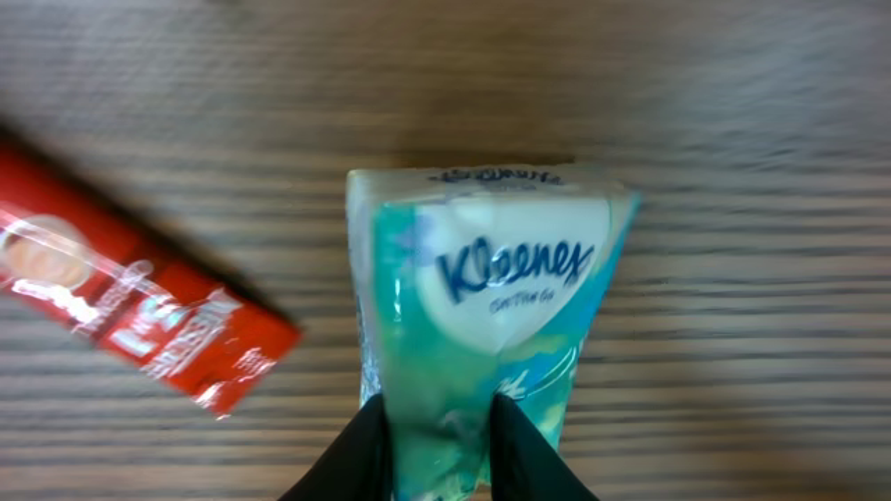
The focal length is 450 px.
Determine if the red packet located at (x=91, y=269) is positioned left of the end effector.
Yes.

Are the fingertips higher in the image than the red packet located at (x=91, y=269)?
No.

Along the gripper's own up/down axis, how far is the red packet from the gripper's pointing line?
Target offset 29 mm up.

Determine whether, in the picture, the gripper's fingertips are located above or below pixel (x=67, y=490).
In the picture, the gripper's fingertips are above pixel (x=67, y=490).

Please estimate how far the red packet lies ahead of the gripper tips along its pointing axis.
Still 11 mm.

